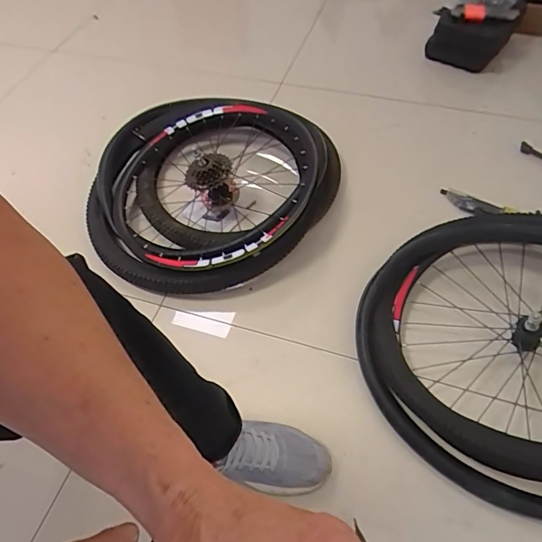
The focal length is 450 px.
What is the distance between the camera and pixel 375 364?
769 mm

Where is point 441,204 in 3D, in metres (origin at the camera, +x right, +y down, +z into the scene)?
(0.401, -0.155, 1.047)

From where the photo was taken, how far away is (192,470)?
23.2 centimetres

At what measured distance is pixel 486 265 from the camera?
0.936 metres

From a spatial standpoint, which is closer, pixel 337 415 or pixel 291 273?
pixel 337 415

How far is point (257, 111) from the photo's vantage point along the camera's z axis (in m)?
1.103

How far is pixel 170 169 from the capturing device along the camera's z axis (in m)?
1.100

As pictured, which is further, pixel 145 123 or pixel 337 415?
pixel 145 123

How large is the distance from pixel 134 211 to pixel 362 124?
2.165ft

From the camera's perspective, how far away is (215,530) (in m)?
0.204

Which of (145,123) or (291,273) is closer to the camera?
(291,273)

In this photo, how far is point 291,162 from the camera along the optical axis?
1088 mm

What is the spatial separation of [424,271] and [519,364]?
24.2cm

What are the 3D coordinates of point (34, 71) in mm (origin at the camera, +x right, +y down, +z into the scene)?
(-864, -729, 1663)

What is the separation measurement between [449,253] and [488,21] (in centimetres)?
59.5

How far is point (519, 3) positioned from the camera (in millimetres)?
1099

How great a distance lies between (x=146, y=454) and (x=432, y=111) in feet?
4.146

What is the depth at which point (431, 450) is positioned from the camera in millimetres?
706

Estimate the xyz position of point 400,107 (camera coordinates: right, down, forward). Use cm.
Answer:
(37.3, -47.2, 129.8)

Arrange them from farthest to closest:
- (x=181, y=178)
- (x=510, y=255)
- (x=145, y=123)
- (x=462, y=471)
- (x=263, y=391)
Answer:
(x=145, y=123) > (x=181, y=178) > (x=510, y=255) > (x=263, y=391) > (x=462, y=471)

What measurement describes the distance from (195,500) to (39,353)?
11.6 centimetres

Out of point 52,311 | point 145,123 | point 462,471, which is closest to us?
point 52,311

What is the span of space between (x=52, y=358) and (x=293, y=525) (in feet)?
0.507
